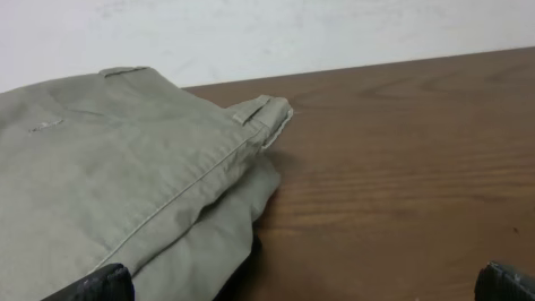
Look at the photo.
[INFO] the cloth at 91,158 left/right of gripper: Left
[INFO] forward end effector travel left to the cloth at 91,158: 0.12 metres
